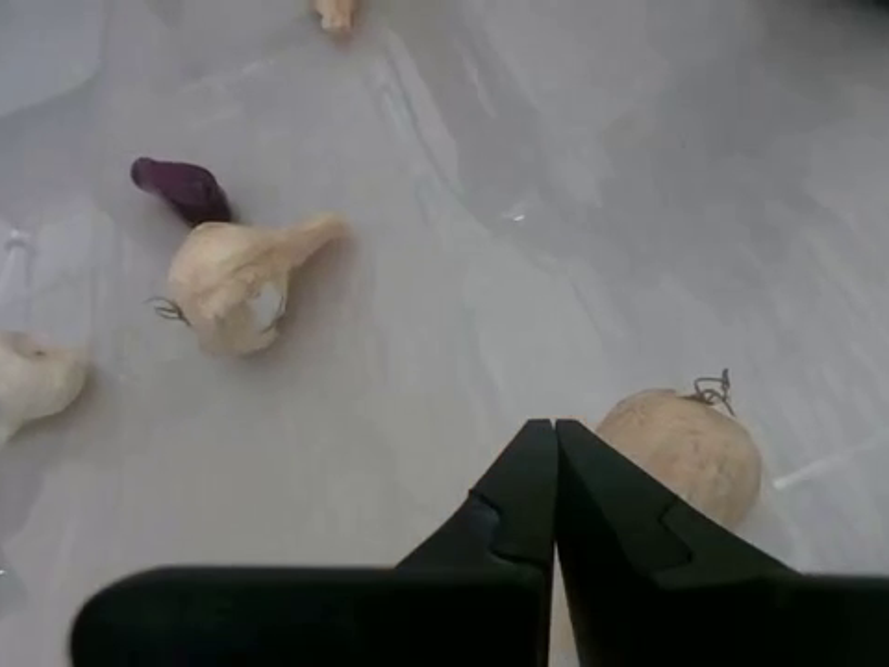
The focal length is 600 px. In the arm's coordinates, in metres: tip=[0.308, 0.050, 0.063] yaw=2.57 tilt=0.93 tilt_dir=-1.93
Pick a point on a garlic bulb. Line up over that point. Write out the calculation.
Garlic bulb: at (26, 373)
Going straight down, the gripper lands at: (604, 524)
Offset right in the image: about -0.187 m
Offset up in the image: about 0.053 m
Image right, in the arm's axes = (cos(yaw), sin(yaw)) = (cos(2.57), sin(2.57)) = (-0.841, 0.541)
Image up, in the arm's axes = (-sin(yaw), cos(yaw)) = (-0.541, -0.841)
Move = offset right * image right + offset up * image up = -0.187 * (-0.841, 0.541) + 0.053 * (-0.541, -0.841) = (0.129, -0.146) m
Target = tip + move = (0.308, 0.050) + (0.129, -0.146) = (0.437, -0.096) m
Length of the move = sqrt(0.129^2 + (-0.146)^2) = 0.195 m
Lined up before the move (within 0.02 m)? 0.195 >= 0.02, so no
